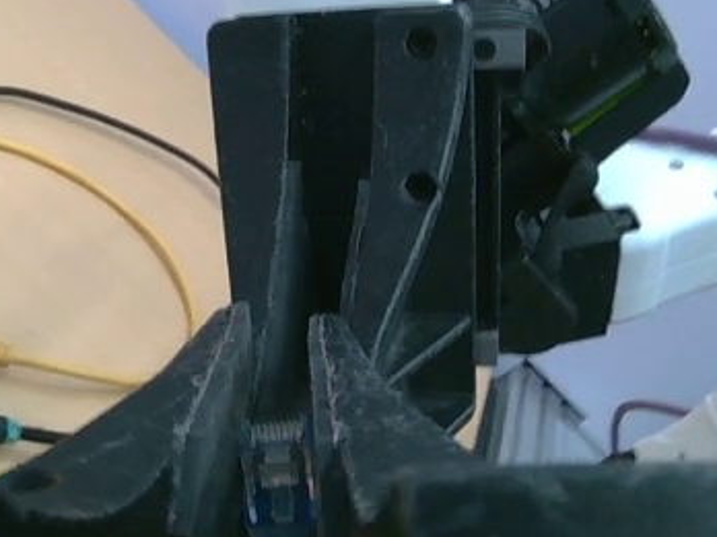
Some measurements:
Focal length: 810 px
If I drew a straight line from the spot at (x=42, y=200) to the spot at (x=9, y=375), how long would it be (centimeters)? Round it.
14 cm
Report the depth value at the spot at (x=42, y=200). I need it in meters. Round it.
0.50 m
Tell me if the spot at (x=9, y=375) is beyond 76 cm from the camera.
no
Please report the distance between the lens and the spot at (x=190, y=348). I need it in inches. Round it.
5 in
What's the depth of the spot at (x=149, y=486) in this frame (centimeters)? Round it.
7 cm
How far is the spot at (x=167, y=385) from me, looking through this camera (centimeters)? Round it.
10 cm
